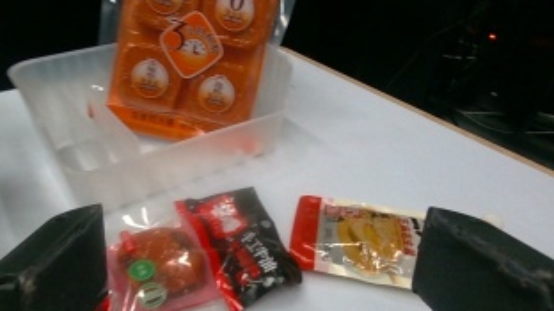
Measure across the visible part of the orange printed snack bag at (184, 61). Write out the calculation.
Actual span: about 14.3 cm
Opposite edges: (117, 51), (259, 73)
Apparent span = sqrt((259 - 117)^2 + (73 - 51)^2) = 144 px
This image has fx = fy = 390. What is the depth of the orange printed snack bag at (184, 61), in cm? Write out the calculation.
Distance = focal length * actual span / apparent span = 390 * 14.3 / 144 = 38.7 cm
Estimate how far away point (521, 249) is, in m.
0.07
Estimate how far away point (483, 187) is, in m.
0.37
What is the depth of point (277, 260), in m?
0.27
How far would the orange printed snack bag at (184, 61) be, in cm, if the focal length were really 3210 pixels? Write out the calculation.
Distance = focal length * actual span / apparent span = 3210 * 14.3 / 144 = 318.8 cm
